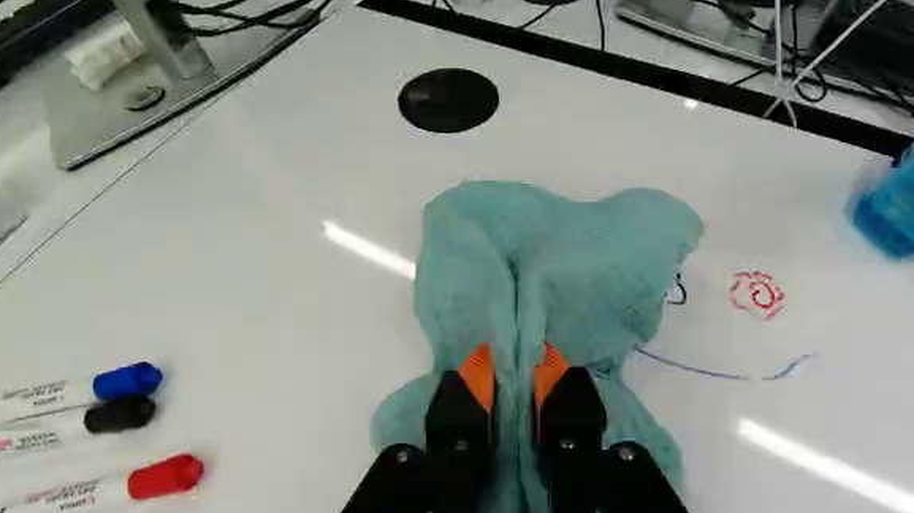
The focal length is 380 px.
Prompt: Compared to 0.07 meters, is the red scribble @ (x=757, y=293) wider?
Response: no

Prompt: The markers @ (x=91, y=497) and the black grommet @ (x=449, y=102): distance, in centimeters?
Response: roughly 34.7 centimeters

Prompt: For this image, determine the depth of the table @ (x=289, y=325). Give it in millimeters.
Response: roughly 235 millimeters

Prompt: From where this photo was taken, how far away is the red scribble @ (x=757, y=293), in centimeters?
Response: roughly 24.7 centimeters

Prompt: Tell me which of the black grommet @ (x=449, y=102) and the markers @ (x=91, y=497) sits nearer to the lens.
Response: the markers

